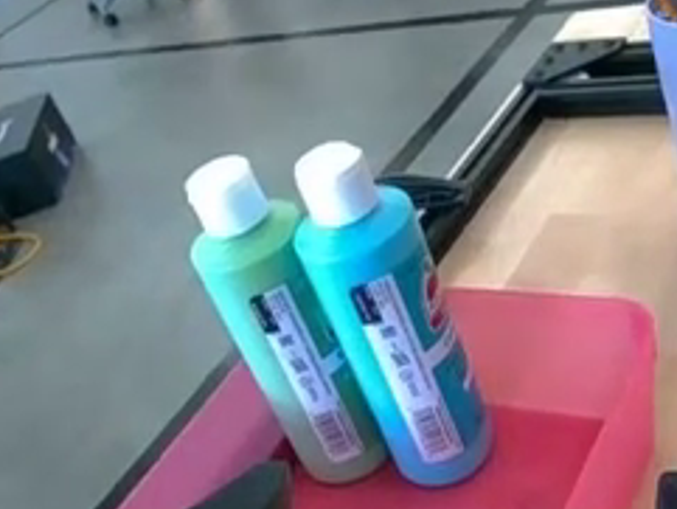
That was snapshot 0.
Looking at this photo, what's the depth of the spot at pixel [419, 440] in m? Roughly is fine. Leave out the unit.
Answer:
0.4
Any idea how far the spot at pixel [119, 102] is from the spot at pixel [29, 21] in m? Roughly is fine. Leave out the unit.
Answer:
1.9
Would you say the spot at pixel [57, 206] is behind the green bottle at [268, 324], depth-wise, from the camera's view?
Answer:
Yes.
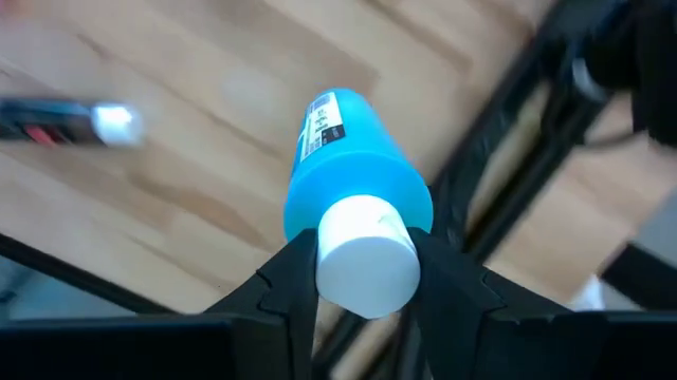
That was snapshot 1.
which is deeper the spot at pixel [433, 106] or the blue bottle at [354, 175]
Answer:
spot at pixel [433, 106]
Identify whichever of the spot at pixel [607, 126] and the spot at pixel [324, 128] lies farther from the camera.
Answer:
spot at pixel [607, 126]
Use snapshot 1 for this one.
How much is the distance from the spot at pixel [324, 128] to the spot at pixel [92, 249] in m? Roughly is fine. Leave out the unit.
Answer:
0.3
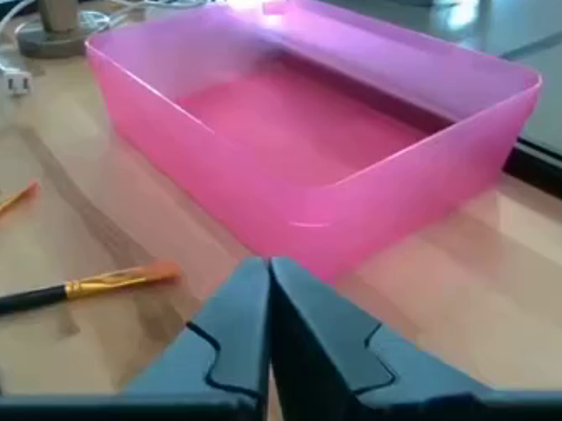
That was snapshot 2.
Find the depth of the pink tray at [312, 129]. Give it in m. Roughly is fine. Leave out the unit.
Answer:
0.4
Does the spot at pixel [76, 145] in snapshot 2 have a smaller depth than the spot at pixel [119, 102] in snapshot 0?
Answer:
Yes.
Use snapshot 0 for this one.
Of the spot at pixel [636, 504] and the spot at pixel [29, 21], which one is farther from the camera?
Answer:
spot at pixel [29, 21]
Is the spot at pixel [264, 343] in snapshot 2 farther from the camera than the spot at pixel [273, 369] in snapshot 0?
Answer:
No.
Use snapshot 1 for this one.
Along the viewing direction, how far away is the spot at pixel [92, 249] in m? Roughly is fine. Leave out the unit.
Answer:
0.3
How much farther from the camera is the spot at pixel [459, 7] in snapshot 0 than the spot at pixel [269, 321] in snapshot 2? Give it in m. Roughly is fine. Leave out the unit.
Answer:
3.3
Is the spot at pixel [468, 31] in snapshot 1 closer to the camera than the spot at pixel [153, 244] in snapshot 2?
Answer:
Yes.
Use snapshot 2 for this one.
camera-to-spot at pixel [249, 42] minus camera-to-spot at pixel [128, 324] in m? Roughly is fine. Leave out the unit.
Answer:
0.2
